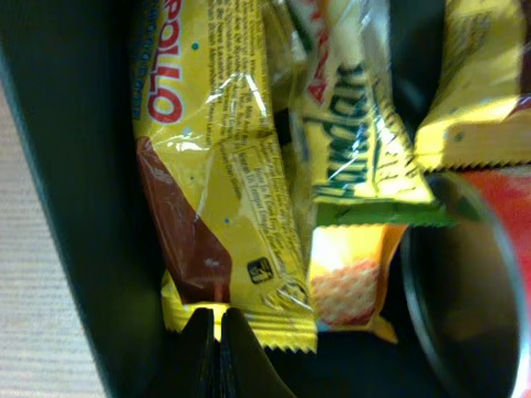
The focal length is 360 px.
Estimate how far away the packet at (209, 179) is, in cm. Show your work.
Real span ≈ 3.7 cm
Edge pixels: (144, 190), (281, 167)
Span in pixels = √((281 - 144)² + (190 - 167)²) = 139 px
Depth = focal length · real span / span in pixels = 360 · 3.7 / 139 = 9.6 cm
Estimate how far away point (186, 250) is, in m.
0.096
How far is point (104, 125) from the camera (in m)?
0.087
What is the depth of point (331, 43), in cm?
9.4
